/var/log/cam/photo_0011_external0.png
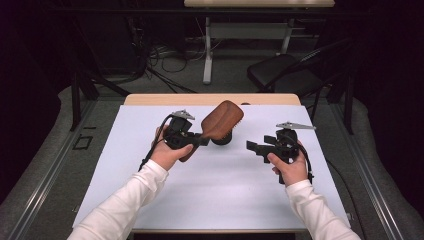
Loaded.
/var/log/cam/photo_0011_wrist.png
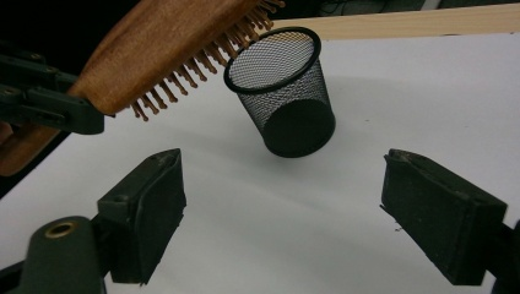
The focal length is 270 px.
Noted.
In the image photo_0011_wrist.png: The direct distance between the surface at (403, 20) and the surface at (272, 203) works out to 33.9 cm.
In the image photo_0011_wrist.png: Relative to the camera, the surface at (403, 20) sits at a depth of 38.9 cm.
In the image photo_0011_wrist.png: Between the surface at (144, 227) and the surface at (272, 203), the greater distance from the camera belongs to the surface at (272, 203).
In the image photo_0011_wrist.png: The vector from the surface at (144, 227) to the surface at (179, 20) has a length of 10.3 cm.
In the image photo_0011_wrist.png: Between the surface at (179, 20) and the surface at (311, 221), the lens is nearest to the surface at (179, 20).
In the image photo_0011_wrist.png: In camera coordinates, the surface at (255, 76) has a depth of 27.3 cm.
